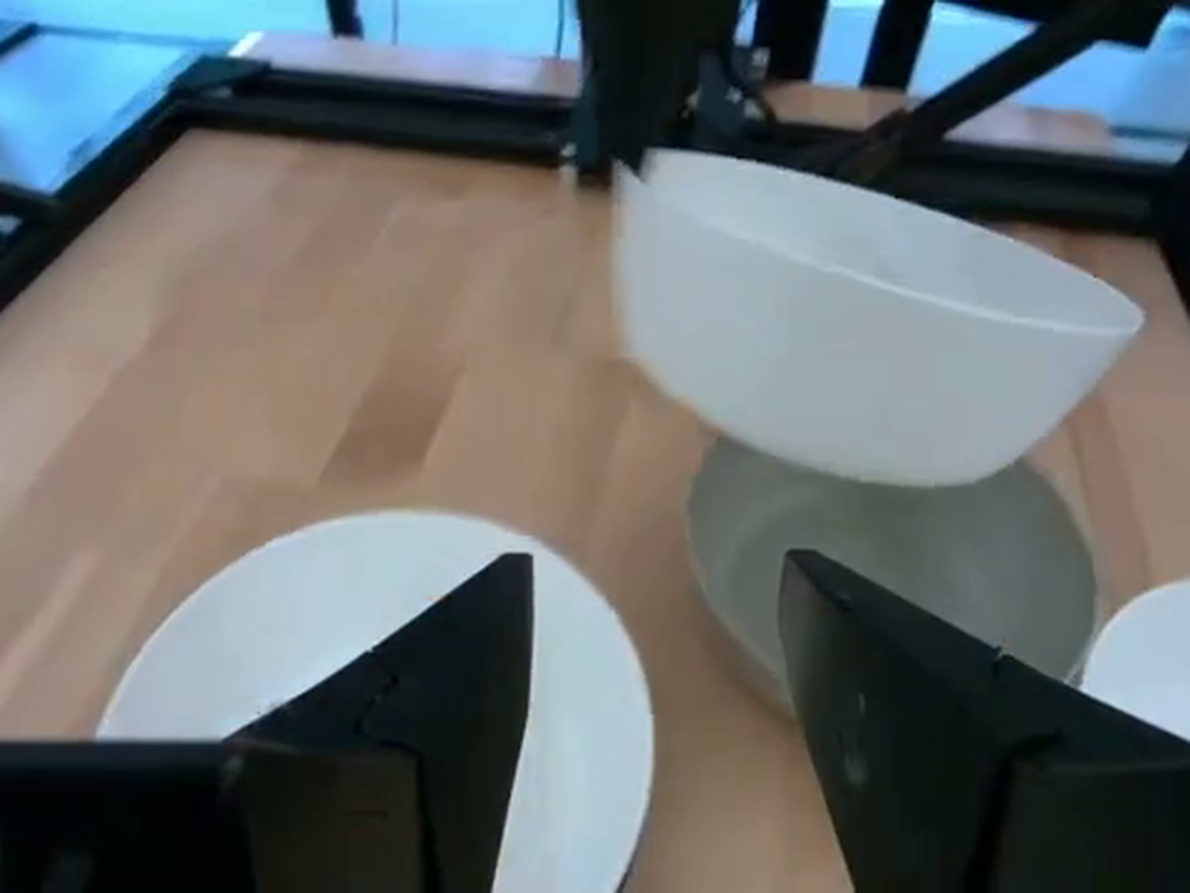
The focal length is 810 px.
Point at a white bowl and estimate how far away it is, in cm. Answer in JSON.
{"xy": [883, 343], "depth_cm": 19.2}
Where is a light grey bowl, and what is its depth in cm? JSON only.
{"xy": [970, 546], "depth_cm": 36.7}
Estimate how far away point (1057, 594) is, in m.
0.321
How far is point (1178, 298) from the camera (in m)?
0.499
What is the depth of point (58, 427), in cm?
41.6
